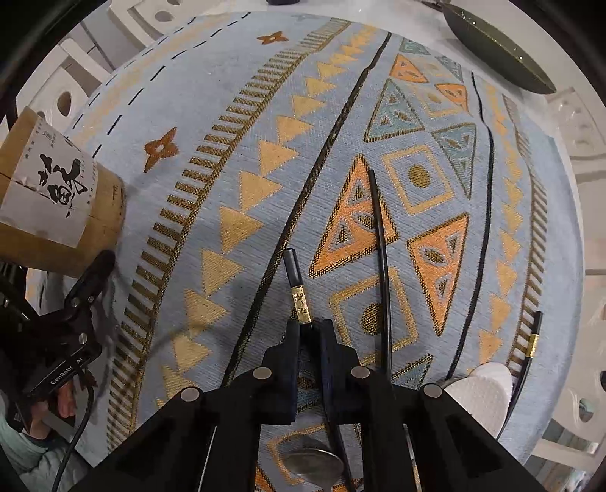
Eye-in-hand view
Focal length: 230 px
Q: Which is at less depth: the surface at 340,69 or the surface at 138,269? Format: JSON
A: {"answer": "surface at 138,269"}
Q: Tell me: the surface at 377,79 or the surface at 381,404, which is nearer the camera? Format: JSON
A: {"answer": "surface at 381,404"}
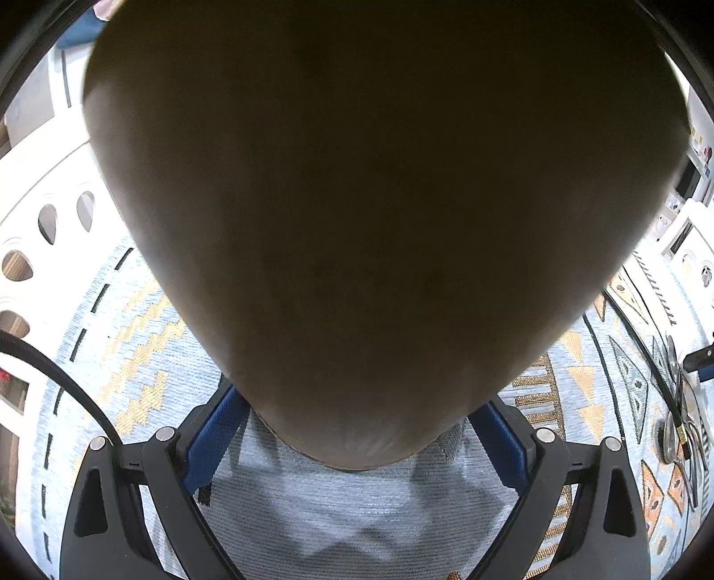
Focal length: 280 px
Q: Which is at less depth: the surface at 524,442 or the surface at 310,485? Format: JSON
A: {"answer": "surface at 524,442"}
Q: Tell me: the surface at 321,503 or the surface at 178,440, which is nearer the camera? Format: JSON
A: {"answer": "surface at 178,440"}
